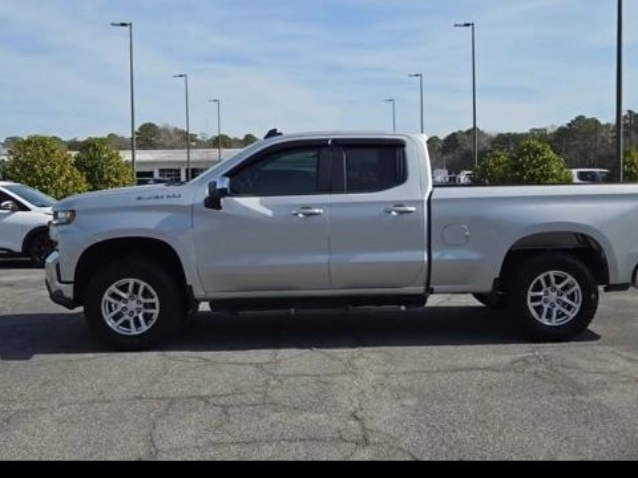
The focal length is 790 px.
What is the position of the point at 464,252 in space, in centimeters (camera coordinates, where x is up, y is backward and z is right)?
(-13, -729, 135)

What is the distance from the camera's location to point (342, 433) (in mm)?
4952

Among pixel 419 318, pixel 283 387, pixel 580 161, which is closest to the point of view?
pixel 283 387

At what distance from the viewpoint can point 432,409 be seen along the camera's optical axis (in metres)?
5.38

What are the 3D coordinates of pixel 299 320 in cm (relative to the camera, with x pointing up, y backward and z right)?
(-89, -872, -21)

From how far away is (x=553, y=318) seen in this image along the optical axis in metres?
7.35

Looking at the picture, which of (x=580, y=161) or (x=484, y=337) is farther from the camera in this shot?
(x=580, y=161)

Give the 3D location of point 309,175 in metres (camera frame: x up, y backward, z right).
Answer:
(0.59, -7.39, -0.09)

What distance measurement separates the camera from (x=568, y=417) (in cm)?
514

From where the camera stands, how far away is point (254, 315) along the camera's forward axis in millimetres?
9140

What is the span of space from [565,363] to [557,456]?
7.47ft

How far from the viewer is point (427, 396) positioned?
5.70m

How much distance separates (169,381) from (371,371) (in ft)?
5.27

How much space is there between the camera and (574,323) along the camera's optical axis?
24.1 ft

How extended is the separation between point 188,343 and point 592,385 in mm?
3742

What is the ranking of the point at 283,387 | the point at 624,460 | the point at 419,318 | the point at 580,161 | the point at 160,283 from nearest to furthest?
1. the point at 624,460
2. the point at 283,387
3. the point at 160,283
4. the point at 419,318
5. the point at 580,161

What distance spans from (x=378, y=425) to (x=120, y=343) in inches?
121

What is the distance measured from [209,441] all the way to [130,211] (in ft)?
9.66

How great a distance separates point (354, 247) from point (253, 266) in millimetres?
932

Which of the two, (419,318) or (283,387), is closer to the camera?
(283,387)

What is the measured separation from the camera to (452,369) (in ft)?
21.2

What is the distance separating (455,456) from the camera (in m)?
4.51
